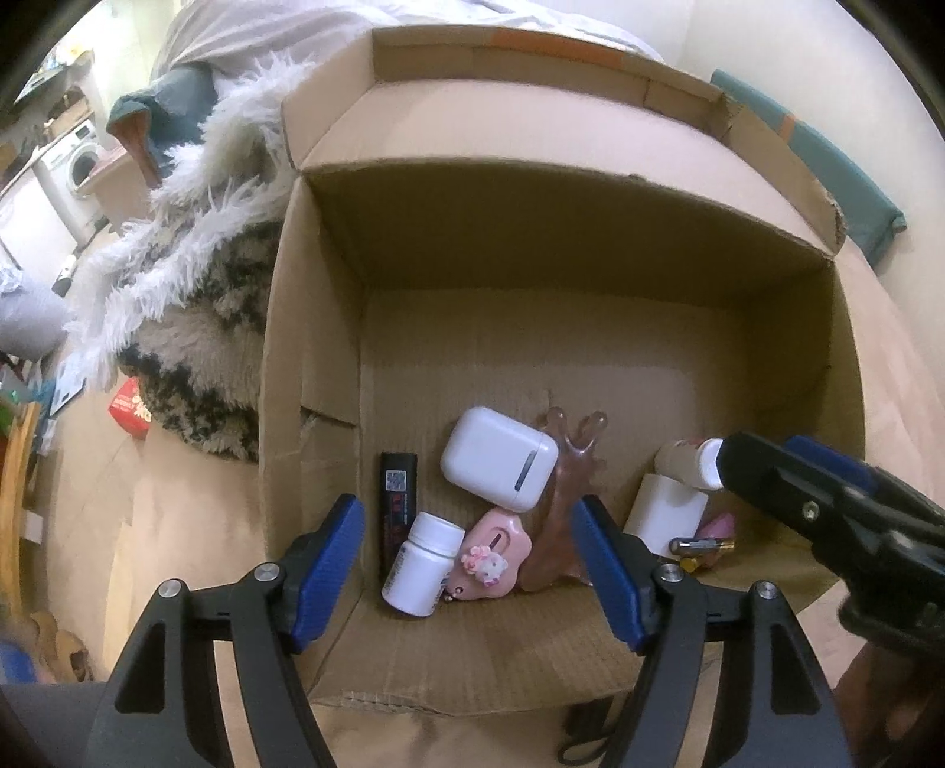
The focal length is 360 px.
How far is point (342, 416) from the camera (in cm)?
16.1
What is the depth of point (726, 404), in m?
0.206
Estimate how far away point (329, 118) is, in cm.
12.0
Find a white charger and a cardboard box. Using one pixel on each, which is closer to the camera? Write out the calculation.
White charger: at (494, 454), depth ~ 17.5 cm
Cardboard box: at (523, 222), depth ~ 13.9 cm
Depths: 13.9 < 17.5
Answer: cardboard box
